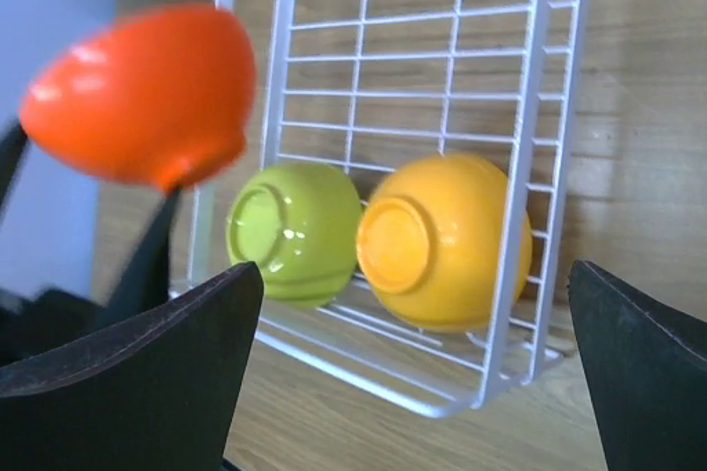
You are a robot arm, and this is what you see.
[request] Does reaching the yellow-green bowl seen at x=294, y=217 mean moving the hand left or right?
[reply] Left.
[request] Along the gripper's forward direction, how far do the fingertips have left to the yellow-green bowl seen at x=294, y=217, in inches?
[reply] Still 5.7 in.
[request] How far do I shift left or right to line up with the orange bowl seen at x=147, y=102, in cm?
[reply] It's 11.2 cm to the left.
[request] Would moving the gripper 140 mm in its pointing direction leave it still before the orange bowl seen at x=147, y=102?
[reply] No
